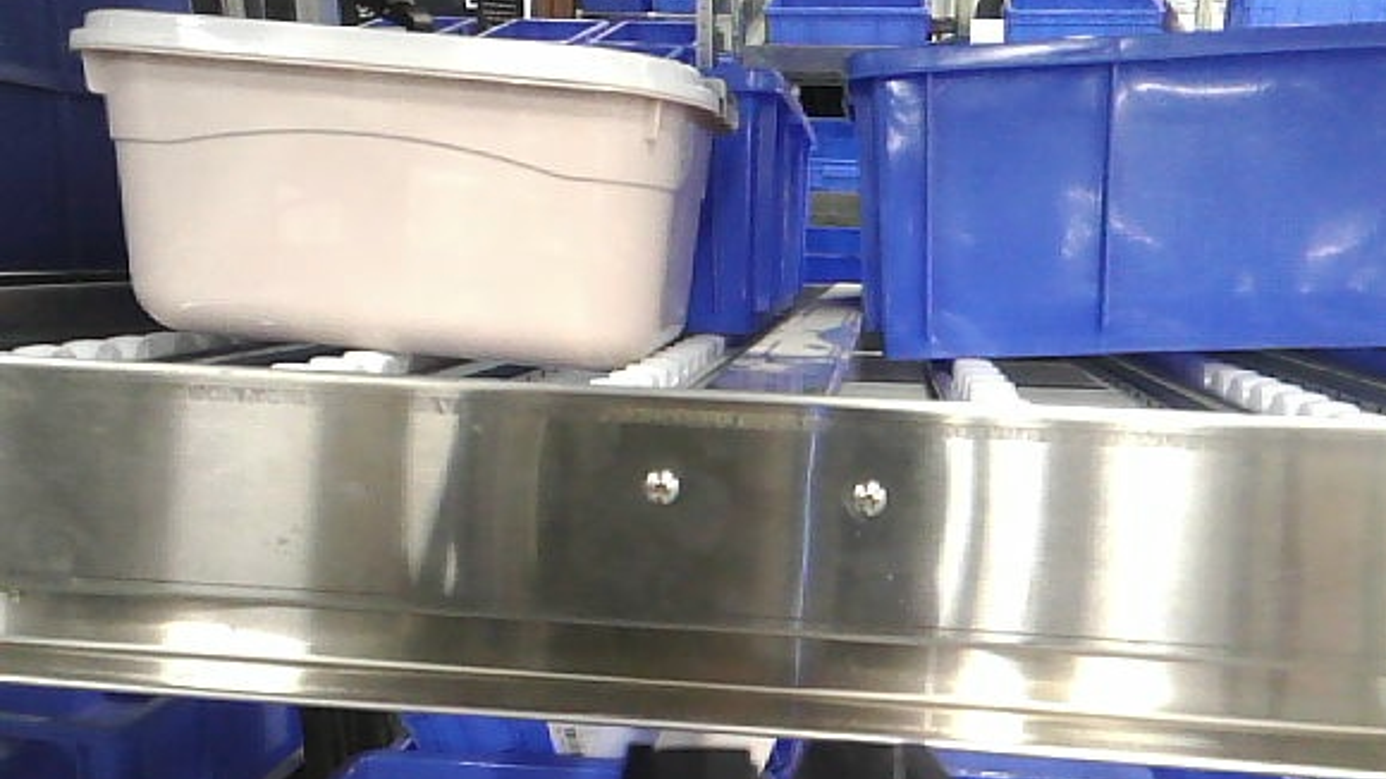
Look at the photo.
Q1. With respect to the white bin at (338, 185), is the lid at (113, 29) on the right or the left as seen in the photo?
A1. Left.

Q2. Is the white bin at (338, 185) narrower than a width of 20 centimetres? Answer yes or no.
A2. Yes.

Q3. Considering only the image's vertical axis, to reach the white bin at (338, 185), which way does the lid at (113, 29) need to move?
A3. Down.

